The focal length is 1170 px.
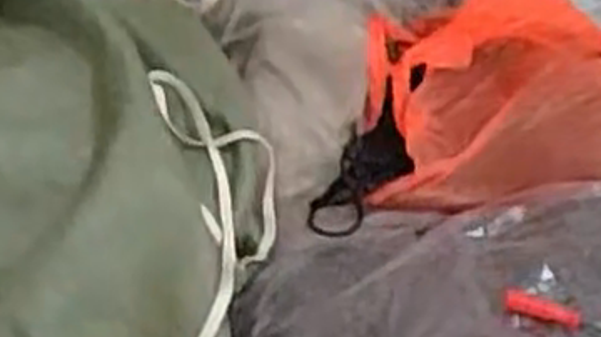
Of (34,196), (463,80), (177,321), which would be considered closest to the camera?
(177,321)

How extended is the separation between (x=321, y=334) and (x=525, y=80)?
29.8 centimetres

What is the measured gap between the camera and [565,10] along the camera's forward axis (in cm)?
97.3

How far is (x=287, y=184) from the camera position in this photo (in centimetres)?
87.8

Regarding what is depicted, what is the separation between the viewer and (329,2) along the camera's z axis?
37.75 inches

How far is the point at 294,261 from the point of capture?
83.0 centimetres

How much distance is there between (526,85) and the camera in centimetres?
91.9

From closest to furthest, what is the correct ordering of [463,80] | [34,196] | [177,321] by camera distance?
1. [177,321]
2. [34,196]
3. [463,80]

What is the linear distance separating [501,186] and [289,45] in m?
0.202

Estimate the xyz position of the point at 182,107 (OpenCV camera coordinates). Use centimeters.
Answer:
(-8.9, -4.6, 88.3)

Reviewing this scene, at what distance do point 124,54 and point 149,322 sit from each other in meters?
0.228

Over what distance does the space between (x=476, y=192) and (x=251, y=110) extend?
18.3 centimetres

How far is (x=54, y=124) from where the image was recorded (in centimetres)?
84.9

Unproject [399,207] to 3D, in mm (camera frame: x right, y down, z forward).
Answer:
(74, 29, 873)

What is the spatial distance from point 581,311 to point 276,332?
0.198 meters

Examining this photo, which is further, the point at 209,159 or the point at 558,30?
the point at 558,30

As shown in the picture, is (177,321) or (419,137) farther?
(419,137)

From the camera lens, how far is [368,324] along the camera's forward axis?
2.440ft

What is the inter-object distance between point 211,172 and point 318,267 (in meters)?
0.103

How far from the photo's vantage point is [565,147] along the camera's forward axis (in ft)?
2.941

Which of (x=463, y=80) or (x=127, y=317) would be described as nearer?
(x=127, y=317)

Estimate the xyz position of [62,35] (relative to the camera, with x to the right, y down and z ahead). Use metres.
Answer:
(-0.183, -0.102, 0.894)

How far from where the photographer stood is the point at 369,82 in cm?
92.4
